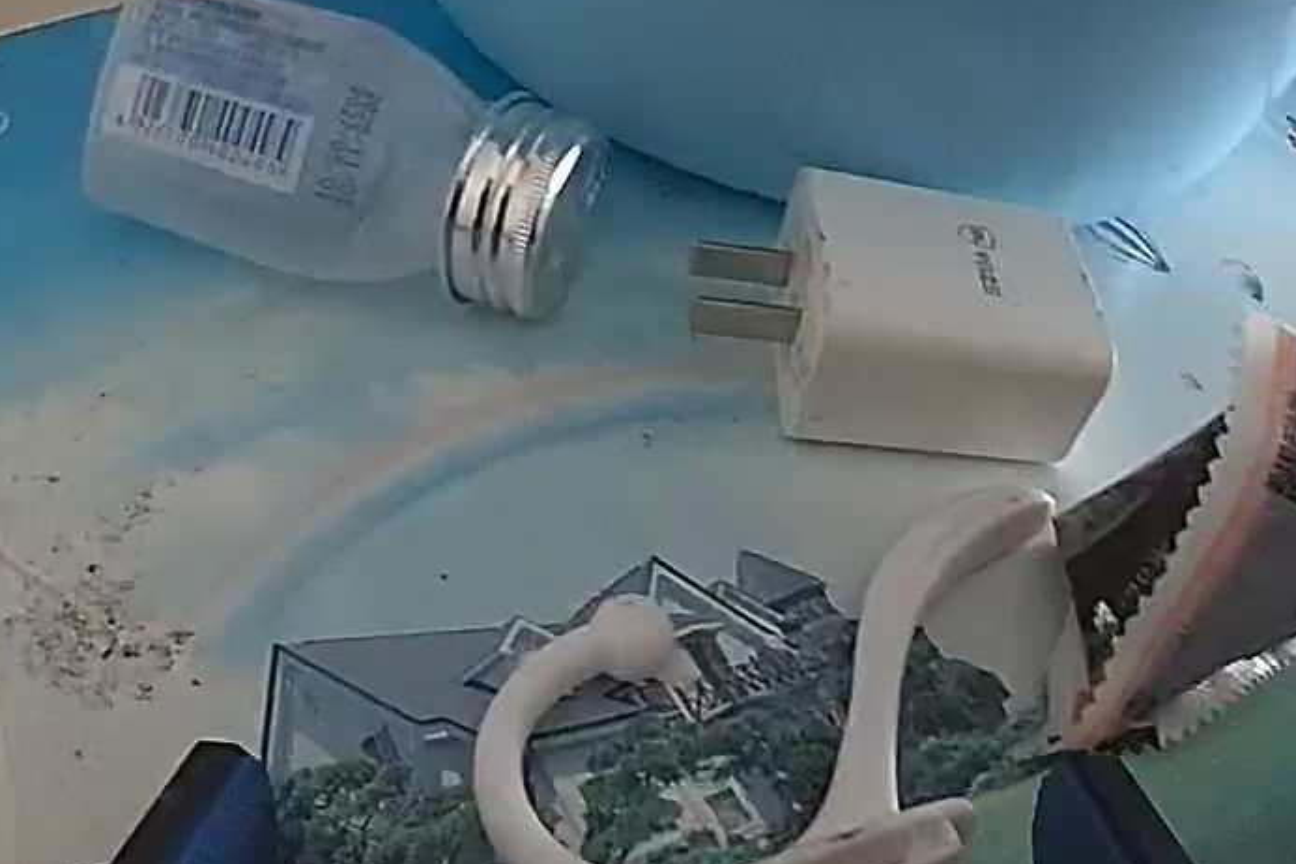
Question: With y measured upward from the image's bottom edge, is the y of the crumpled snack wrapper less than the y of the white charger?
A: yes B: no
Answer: A

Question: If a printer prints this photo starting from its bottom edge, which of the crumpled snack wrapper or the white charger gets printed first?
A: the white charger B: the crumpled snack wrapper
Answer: B

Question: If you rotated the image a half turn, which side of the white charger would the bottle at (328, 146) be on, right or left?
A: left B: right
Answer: B

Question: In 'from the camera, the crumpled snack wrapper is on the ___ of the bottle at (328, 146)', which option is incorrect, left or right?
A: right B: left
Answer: B

